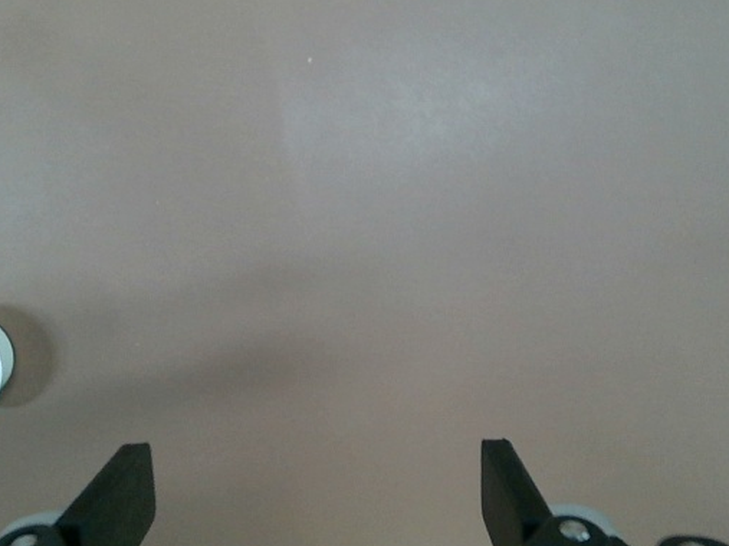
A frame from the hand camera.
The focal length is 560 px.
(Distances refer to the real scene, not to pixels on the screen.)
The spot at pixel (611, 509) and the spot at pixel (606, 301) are 0.263 m apart.
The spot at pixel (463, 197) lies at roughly 0.623 m from the camera.
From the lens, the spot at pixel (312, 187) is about 0.616 m away.
